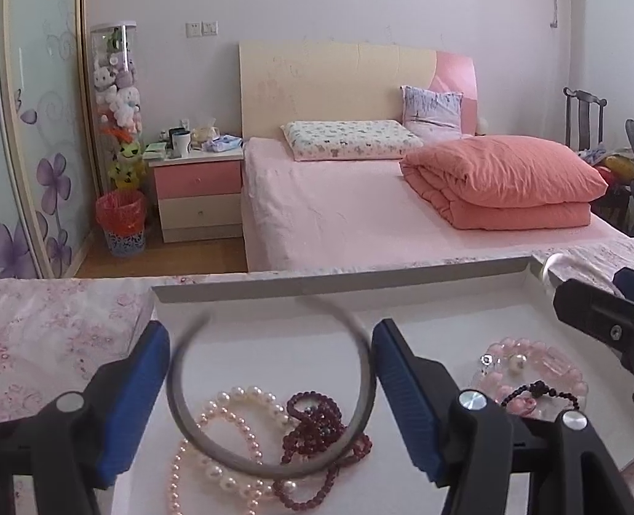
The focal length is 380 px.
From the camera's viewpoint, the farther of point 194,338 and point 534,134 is point 534,134.
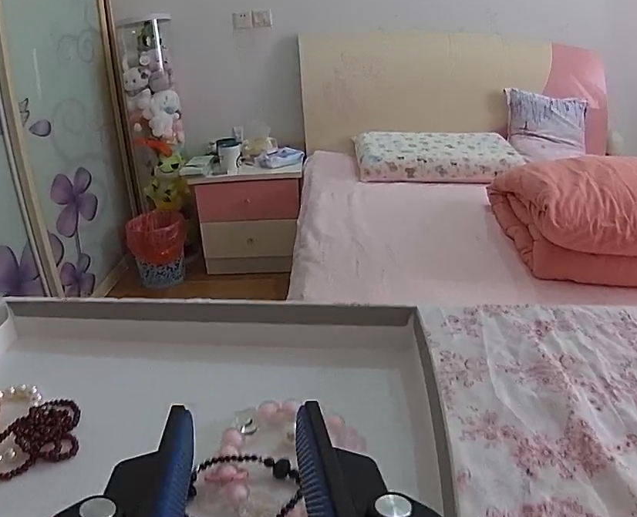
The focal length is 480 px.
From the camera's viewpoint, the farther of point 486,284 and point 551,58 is point 551,58.
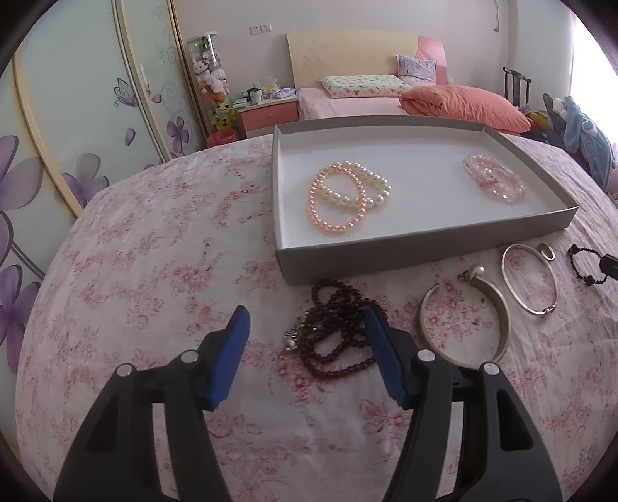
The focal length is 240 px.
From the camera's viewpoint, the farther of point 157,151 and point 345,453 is point 157,151.
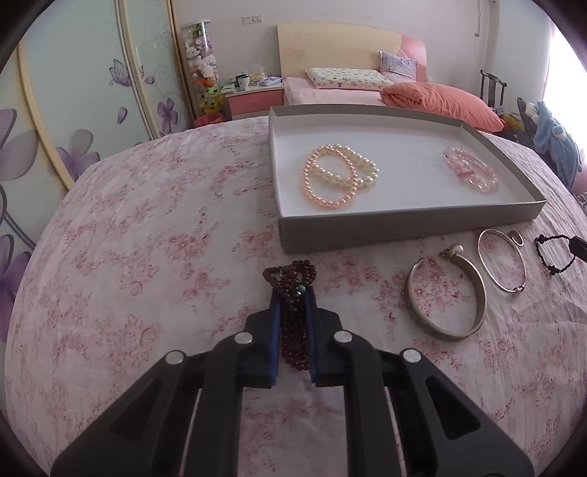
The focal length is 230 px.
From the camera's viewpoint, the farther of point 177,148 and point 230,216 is point 177,148.
